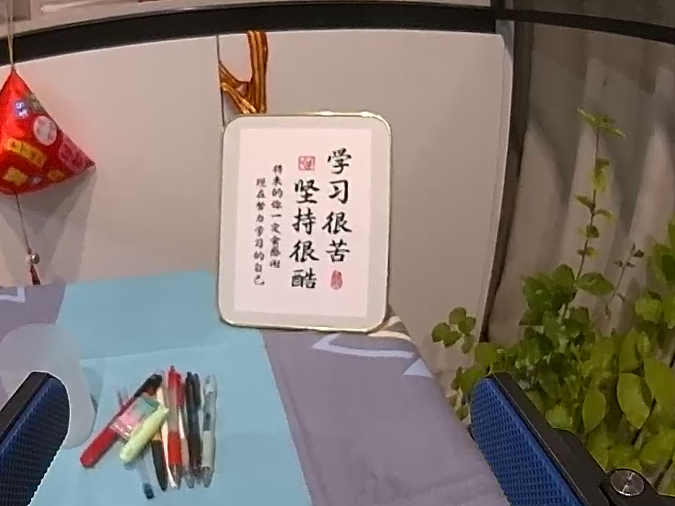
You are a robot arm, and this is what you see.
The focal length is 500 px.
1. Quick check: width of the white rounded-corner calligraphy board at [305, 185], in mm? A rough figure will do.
About 190 mm
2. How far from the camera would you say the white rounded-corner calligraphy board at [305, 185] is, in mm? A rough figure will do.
About 562 mm
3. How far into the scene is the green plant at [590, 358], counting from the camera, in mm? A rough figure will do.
About 594 mm
